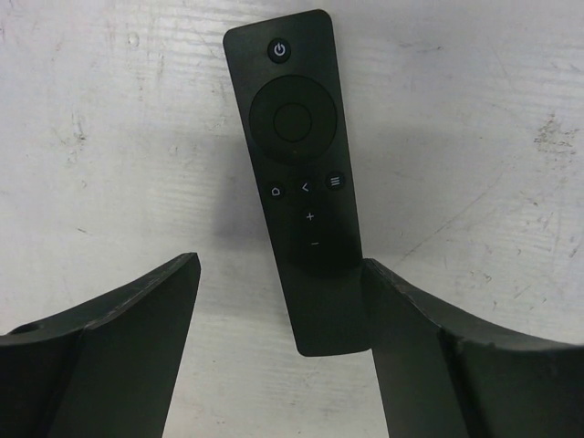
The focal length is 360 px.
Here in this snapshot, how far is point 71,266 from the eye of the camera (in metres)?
0.182

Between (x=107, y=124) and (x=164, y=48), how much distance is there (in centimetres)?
4.1

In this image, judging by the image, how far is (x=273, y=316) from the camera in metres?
0.187

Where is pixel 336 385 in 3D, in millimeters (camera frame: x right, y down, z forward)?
(27, 94, 206)

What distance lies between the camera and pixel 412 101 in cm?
13.9

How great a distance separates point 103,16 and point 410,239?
0.504 ft

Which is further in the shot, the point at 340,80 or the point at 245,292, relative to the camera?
the point at 245,292

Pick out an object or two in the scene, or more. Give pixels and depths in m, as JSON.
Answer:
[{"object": "black remote", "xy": [297, 173], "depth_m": 0.141}]

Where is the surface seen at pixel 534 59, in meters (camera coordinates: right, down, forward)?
(0.089, -0.060, 0.130)

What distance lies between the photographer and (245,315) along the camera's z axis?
0.188 metres

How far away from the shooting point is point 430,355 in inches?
2.93

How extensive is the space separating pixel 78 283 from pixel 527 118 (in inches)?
8.73

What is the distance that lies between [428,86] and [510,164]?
4.8cm

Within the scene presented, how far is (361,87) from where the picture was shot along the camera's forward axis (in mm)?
138

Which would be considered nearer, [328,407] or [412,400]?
[412,400]

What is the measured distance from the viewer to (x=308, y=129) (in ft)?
0.439

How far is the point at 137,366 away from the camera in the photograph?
94mm

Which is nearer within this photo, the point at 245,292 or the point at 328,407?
the point at 245,292
